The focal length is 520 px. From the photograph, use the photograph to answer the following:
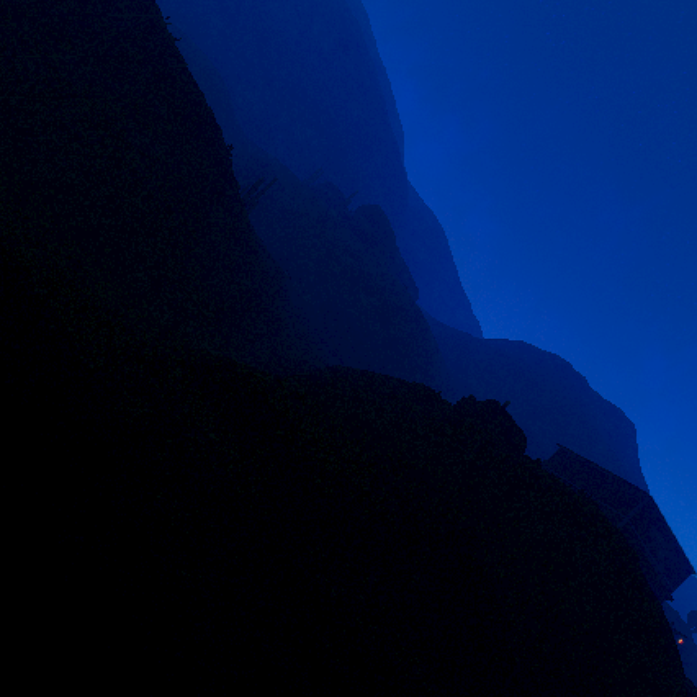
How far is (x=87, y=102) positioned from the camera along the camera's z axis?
23373 millimetres

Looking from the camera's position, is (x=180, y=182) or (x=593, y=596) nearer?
(x=593, y=596)

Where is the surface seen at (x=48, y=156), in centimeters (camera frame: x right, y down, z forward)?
(-1228, -778, 2132)

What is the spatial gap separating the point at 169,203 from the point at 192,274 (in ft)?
11.5

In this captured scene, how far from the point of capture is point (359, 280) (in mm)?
59896

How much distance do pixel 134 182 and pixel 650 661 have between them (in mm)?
28125

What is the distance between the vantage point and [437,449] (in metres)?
22.0

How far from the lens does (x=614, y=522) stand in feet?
116

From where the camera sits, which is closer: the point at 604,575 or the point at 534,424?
the point at 604,575

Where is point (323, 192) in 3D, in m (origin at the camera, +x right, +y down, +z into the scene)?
(-3.61, -20.76, 71.58)

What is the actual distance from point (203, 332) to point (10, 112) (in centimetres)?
1192

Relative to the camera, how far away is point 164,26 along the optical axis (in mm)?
31686

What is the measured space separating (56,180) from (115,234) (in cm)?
293

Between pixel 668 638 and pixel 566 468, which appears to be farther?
pixel 566 468

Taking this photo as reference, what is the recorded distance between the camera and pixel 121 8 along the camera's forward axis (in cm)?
2886

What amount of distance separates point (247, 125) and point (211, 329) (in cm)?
6273

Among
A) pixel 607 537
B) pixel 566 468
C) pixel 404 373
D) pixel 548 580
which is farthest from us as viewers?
pixel 404 373

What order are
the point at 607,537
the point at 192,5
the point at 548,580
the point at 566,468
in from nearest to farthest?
the point at 548,580, the point at 607,537, the point at 566,468, the point at 192,5

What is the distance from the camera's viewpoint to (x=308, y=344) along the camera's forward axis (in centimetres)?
4533

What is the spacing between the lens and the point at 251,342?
3318 centimetres

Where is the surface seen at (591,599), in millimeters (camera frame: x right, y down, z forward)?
(8663, 9040, 18635)

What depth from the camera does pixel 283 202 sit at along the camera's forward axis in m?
61.2

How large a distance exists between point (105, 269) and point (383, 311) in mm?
40721
